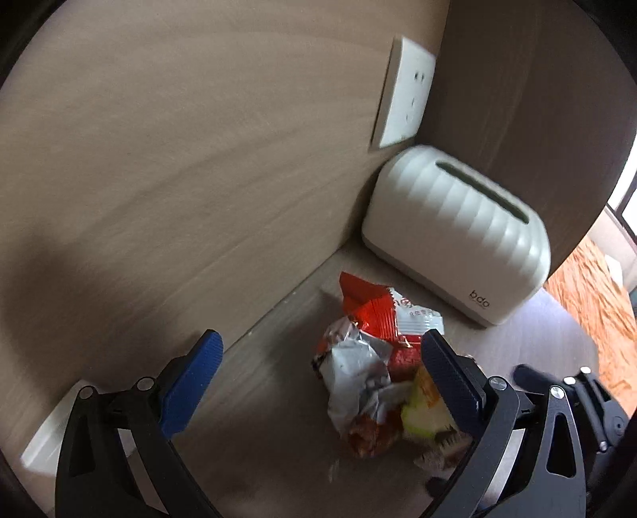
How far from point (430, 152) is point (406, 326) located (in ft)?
0.564

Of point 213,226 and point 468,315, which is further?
point 468,315

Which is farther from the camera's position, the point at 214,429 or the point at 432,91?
the point at 432,91

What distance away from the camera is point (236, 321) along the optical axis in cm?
15.1

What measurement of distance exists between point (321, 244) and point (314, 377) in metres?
0.101

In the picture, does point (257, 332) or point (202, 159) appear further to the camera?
point (257, 332)

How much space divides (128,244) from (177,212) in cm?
2.1

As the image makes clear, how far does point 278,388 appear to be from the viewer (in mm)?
152

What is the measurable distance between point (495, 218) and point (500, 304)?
73 millimetres

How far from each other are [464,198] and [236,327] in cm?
19.2

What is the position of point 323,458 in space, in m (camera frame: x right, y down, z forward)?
(0.004, 0.122, 0.124)

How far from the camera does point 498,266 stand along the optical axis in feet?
0.500

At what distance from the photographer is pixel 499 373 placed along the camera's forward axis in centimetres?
16.7

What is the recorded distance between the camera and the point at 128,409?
0.053 metres

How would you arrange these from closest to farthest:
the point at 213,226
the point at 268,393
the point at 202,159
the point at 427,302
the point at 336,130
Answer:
the point at 202,159 → the point at 213,226 → the point at 336,130 → the point at 268,393 → the point at 427,302

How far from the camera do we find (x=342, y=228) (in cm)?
21.1

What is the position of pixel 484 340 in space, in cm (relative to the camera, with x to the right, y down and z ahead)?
(15.9, 6.8, 18.7)

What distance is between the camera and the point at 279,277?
168mm

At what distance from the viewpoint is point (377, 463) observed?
4.84 inches

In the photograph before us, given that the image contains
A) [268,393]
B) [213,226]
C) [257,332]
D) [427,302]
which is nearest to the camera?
[213,226]

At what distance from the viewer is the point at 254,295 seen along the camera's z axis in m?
0.153

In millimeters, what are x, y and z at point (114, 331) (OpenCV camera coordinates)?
(-81, 25, 70)

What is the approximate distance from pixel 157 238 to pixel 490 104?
11.05 inches
